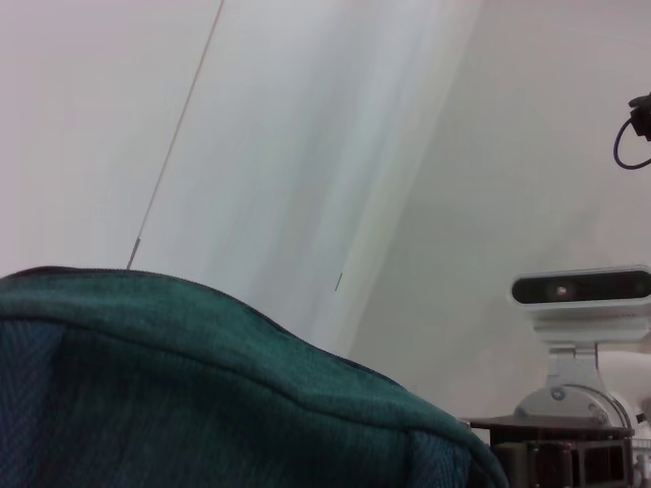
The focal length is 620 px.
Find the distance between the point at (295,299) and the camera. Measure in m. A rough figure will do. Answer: 1.00 meters
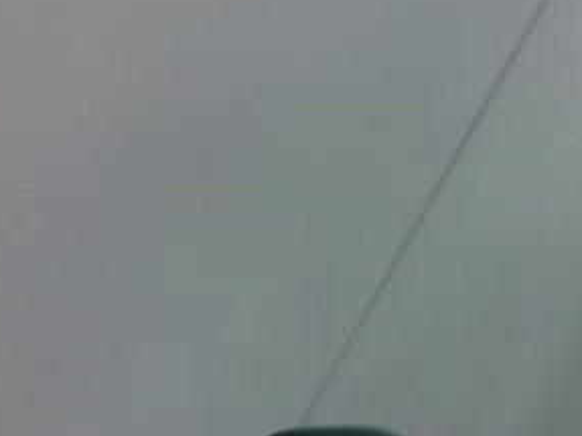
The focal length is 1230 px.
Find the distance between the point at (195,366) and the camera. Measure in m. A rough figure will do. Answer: 0.54 meters
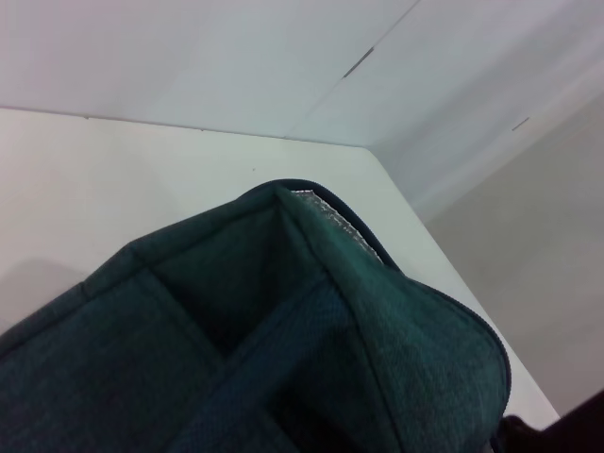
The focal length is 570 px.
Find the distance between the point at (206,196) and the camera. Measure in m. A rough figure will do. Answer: 0.48 meters
